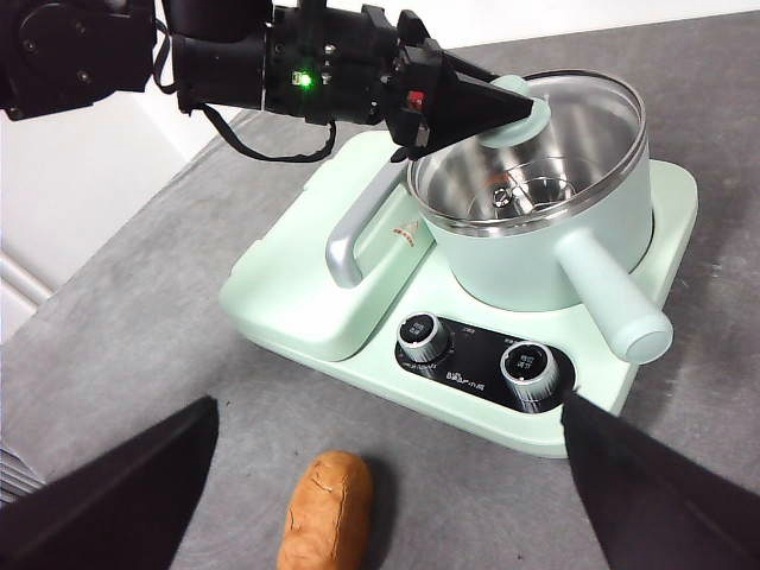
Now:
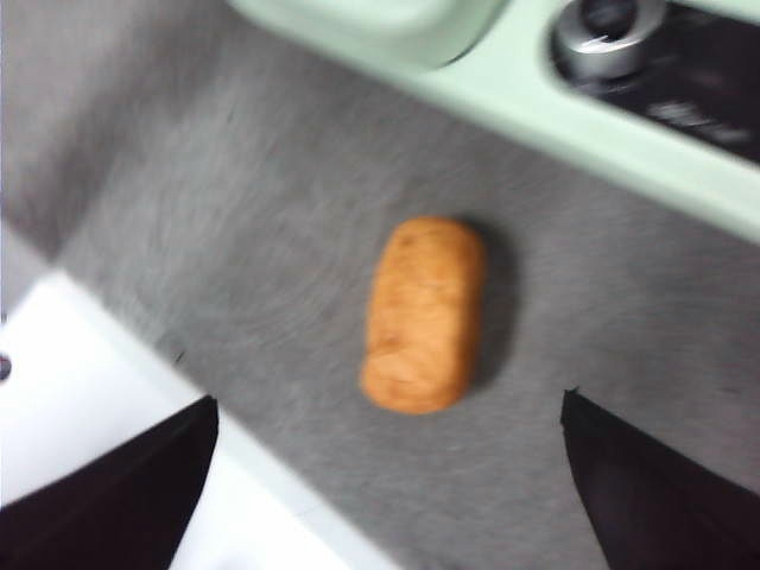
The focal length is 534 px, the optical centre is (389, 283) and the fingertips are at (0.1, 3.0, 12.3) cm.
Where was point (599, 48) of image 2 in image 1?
[415, 345]
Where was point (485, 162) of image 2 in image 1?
[380, 419]
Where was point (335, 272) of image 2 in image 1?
[279, 502]
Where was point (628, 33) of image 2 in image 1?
[428, 336]
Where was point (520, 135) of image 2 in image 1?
[390, 397]
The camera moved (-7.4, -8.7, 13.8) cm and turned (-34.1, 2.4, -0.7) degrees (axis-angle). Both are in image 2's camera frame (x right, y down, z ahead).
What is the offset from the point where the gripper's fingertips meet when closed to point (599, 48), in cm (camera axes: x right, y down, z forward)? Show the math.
Same point in image 1: (415, 345)
Lens distortion: small
With the camera's turn undone = (415, 345) rotated by (34.1, -2.4, 0.7) degrees = (395, 6)
Shift in x = 395 − 599 = -204 px
Pixels from centre = 395 − 389 = 6 px
Depth = (focal length × move right − pixels from centre × move ahead) ÷ shift = (534 × (-7.4) − 6 × 13.8) ÷ (-204) = (-3951.6 − 82.8) ÷ (-204) = -4034.4 ÷ (-204) = 19.8 cm
Right of the camera = (x − centre x) × depth ÷ focal length = (599 − 389) × 19.8 ÷ 534 = 7.8 cm
Down from the camera = (y − centre y) × depth ÷ focal length = (48 − 283) × 19.8 ÷ 534 = -8.7 cm
From the fingertips = (right, down, depth) − fingertips = (7.8, -8.7, 19.8) − (0.1, 3.0, 12.3) = (7.7, -11.7, 7.5) cm
Between the fingers? no
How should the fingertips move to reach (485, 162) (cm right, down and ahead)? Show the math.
Same point in image 1: (380, 419)
Lens distortion: small
With the camera's turn undone = (380, 419) rotated by (34.1, -2.4, 0.7) degrees = (357, 90)
Shift in x = 357 − 485 = -128 px
Pixels from centre = 357 − 389 = -32 px
Depth = (focal length × move right − pixels from centre × move ahead) ÷ shift = (534 × (-7.4) − (-32) × 13.8) ÷ (-128) = (-3951.6 − (-441.6)) ÷ (-128) = -3510 ÷ (-128) = 27.4 cm
Right of the camera = (x − centre x) × depth ÷ focal length = (485 − 389) × 27.4 ÷ 534 = 4.9 cm
Down from the camera = (y − centre y) × depth ÷ focal length = (162 − 283) × 27.4 ÷ 534 = -6.2 cm
From the fingertips = (right, down, depth) − fingertips = (4.9, -6.2, 27.4) − (0.1, 3.0, 12.3) = (4.8, -9.2, 15.1) cm
Between the fingers? no
